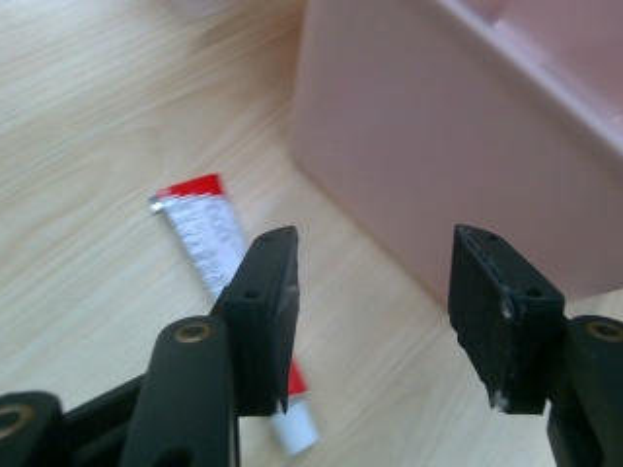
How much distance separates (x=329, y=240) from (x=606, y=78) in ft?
0.741

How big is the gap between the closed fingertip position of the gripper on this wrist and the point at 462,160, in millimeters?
47

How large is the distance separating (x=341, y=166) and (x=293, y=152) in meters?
0.035

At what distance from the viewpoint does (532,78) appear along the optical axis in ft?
0.314

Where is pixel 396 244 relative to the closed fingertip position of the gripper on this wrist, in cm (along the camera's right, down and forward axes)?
(2.3, -0.1, 8.4)

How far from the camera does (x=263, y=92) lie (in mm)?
236

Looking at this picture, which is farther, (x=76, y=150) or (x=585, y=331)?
(x=76, y=150)

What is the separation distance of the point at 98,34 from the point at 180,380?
0.233 meters

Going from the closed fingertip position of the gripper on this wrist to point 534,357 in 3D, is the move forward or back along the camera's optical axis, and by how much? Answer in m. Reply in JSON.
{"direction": "back", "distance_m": 0.041}

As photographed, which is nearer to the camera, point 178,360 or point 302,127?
point 178,360

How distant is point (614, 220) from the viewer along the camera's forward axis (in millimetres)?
104

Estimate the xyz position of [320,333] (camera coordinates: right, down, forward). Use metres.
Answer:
(0.004, 0.045, 0.191)

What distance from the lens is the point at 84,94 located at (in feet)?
0.706

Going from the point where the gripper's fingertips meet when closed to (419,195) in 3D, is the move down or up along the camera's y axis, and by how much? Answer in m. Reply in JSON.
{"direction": "up", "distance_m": 0.021}

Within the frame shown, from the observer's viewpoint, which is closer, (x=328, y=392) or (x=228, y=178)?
(x=328, y=392)

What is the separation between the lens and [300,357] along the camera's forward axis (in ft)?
0.608

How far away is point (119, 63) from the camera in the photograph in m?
0.226

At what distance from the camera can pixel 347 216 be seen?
215 mm

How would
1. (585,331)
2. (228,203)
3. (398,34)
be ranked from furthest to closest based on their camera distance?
(228,203) → (398,34) → (585,331)

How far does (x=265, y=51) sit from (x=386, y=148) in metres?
0.130

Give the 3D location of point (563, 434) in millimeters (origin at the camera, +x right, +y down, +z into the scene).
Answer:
(40, 32, 64)

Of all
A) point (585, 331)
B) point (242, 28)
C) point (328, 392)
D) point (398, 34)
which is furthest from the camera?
point (242, 28)

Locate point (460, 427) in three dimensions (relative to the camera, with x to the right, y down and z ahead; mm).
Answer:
(67, 87, 185)

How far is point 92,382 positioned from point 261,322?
129mm

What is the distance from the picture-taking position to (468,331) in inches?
3.45

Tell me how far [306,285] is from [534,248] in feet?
0.332

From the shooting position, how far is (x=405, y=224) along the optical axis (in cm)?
18.0
